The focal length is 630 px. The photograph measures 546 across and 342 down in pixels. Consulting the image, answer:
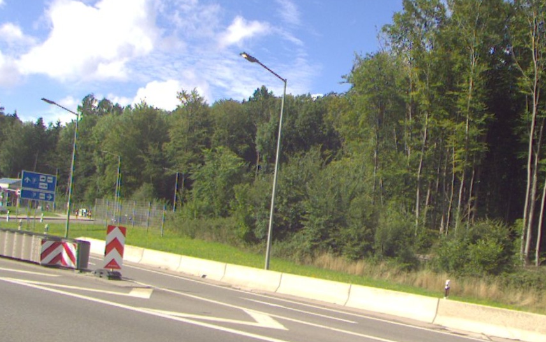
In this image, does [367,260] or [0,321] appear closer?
[0,321]

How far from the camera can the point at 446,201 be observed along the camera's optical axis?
231ft

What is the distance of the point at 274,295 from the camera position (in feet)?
73.0

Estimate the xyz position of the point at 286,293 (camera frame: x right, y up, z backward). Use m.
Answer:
(0.50, -4.30, -22.68)

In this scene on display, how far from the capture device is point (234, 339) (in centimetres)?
999

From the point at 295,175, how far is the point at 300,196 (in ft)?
8.27

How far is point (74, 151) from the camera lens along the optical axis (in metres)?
41.2

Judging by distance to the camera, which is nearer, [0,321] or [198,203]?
[0,321]

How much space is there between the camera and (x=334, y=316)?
55.3 ft

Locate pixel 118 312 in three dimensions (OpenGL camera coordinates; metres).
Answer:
(-2.84, -2.54, -11.81)

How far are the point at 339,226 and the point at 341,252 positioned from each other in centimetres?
199

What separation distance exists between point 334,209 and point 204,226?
1085cm

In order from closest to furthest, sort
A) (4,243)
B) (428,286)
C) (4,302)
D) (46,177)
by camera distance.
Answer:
(4,302), (4,243), (428,286), (46,177)

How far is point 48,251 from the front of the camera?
1997 centimetres

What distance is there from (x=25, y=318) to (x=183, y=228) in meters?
44.0

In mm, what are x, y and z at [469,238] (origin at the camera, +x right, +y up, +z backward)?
(11567, -3754, -35828)

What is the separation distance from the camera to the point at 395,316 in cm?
1882

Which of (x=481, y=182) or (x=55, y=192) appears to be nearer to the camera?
(x=55, y=192)

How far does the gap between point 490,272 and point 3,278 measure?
25.7 m

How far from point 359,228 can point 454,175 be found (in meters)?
29.5

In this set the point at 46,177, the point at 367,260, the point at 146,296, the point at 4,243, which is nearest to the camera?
the point at 146,296

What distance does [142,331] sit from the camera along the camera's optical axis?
390 inches

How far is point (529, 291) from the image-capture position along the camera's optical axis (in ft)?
100
